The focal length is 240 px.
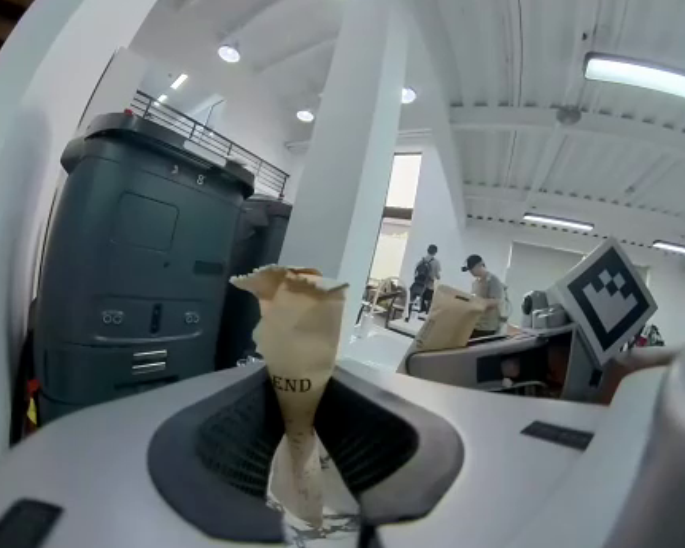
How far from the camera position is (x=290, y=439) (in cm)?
10.3

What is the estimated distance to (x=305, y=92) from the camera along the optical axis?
4921mm

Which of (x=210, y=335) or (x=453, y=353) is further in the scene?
(x=210, y=335)

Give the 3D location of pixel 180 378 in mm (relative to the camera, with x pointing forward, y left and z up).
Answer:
(626, 489, -348)

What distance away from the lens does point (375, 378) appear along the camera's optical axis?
0.310 feet

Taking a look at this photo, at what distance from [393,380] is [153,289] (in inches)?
25.30

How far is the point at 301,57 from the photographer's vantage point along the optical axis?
148.89 inches

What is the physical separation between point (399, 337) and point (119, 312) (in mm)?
1378

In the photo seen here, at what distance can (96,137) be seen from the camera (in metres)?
0.308

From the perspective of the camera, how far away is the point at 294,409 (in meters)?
0.097

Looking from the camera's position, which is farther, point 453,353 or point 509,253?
point 509,253

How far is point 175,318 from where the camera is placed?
57.5 cm

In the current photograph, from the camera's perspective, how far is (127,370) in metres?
0.468

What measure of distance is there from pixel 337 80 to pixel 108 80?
1.498 meters

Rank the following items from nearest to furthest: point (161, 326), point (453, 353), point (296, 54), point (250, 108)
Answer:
1. point (453, 353)
2. point (161, 326)
3. point (296, 54)
4. point (250, 108)

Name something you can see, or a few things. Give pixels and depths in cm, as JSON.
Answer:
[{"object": "paper packet", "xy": [297, 382], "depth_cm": 9.2}, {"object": "dark grey copier", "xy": [147, 286], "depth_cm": 48.2}]

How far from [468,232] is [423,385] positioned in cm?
597.3

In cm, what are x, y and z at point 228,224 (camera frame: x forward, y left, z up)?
(67.6, 35.3, 15.0)
